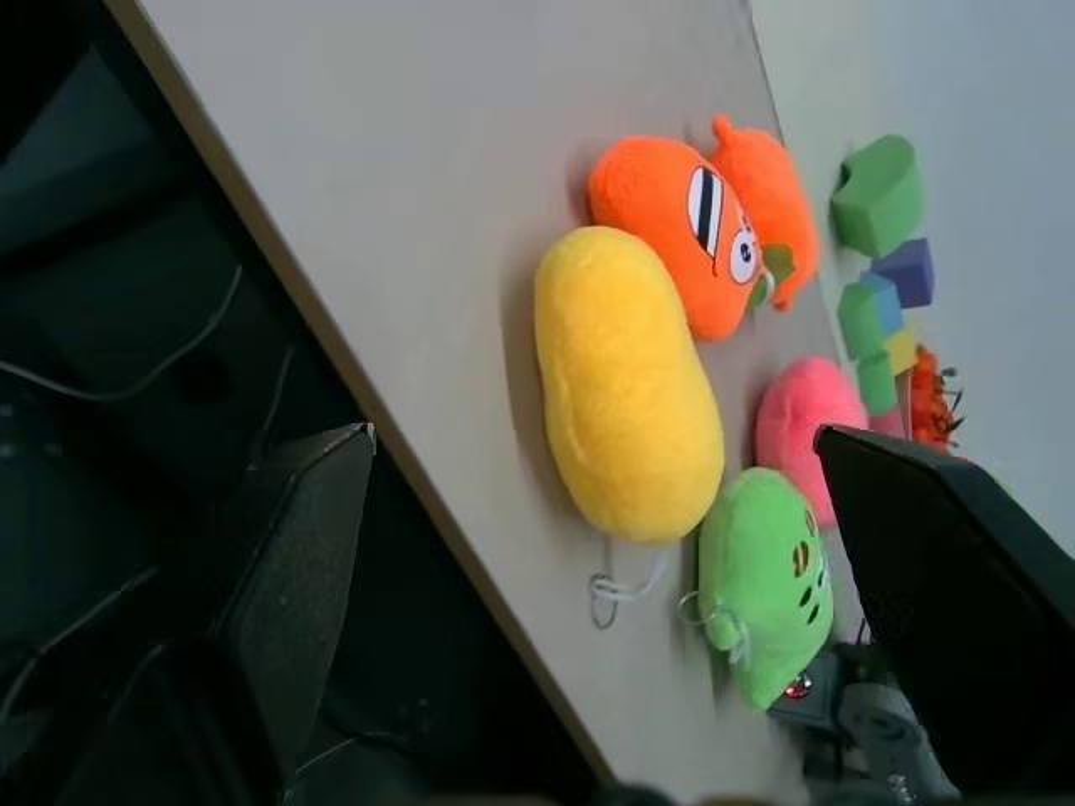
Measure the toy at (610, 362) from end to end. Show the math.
Real size ≈ 10.8 cm
Opposite edges: (565, 237), (674, 539)
Size in pixels = √((674 - 565)² + (539 - 237)²) = 321 px
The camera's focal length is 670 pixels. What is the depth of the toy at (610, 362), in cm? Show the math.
Depth = focal length · real size / size in pixels = 670 · 10.8 / 321 = 22.5 cm
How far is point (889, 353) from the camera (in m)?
0.59
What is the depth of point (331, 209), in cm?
17.1
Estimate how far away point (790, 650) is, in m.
0.30
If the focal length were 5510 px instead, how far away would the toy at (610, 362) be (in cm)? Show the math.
Depth = focal length · real size / size in pixels = 5510 · 10.8 / 321 = 185.4 cm
